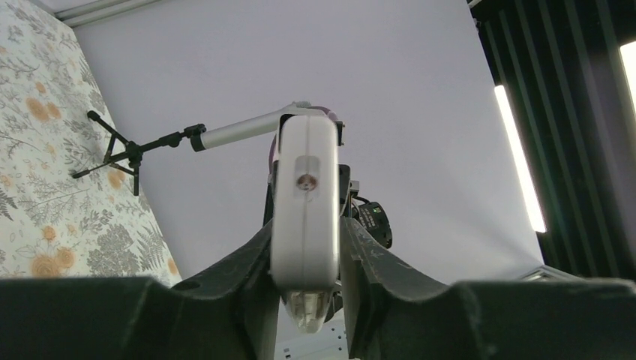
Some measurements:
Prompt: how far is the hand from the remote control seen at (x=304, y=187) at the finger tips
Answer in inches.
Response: 2.5

